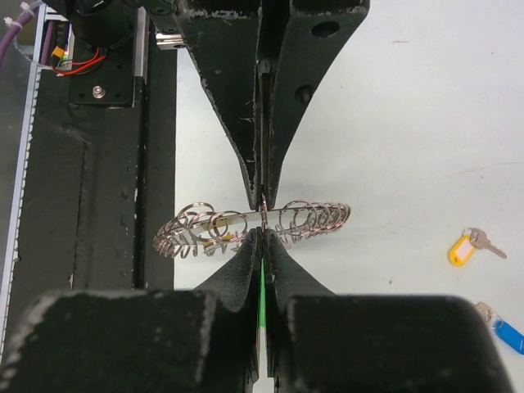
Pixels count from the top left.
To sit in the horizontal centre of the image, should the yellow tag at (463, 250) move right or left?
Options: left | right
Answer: left
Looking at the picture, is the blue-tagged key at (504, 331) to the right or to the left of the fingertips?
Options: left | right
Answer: right
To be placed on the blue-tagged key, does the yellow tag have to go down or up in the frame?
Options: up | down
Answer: down
